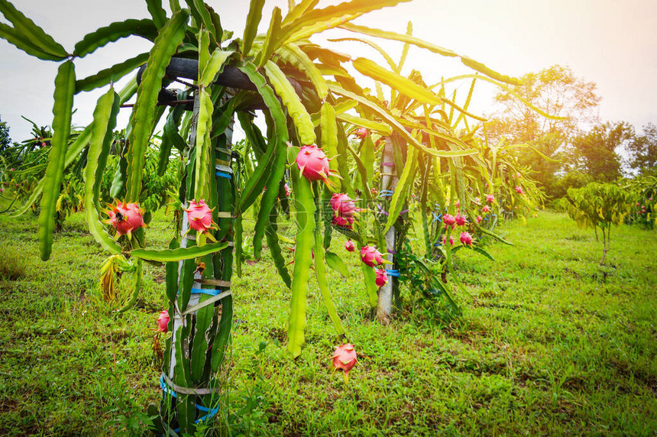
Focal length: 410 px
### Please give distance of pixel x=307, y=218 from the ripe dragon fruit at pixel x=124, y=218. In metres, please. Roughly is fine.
~0.6 m

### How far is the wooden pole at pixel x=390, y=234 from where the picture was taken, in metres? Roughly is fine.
~3.3 m

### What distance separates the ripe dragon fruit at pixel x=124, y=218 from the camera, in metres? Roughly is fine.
~1.2 m

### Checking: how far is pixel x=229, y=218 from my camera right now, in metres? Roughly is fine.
~1.5 m

